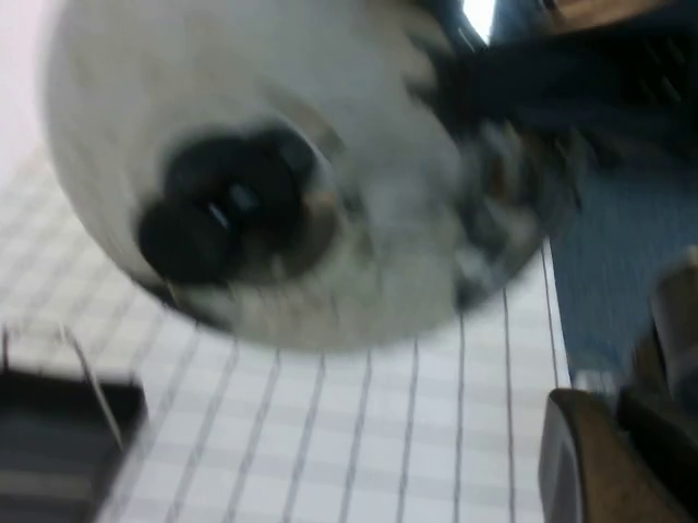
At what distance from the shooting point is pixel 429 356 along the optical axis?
0.61 metres

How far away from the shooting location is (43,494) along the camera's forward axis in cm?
51.0

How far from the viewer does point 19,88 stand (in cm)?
83.6

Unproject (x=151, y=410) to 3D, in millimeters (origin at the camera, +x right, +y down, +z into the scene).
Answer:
(-167, 121, 569)

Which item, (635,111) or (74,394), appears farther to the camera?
(74,394)

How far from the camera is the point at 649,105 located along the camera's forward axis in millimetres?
197

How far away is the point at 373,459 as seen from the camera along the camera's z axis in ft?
1.73

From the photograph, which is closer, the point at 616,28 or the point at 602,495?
the point at 602,495

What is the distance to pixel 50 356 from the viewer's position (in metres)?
0.62

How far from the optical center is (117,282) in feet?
2.29

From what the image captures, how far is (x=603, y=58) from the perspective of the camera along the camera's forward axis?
19.3cm

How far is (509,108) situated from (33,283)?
2.071ft

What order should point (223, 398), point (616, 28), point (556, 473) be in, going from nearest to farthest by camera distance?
point (556, 473) → point (616, 28) → point (223, 398)

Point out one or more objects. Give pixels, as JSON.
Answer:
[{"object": "black knob", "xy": [224, 208]}, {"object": "pot lid", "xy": [327, 217]}]

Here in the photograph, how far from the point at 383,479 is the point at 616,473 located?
1.488 feet

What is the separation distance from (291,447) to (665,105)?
416 millimetres

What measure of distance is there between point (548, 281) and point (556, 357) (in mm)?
107

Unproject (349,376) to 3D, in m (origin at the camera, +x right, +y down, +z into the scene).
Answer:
(0.004, 0.096, 0.595)
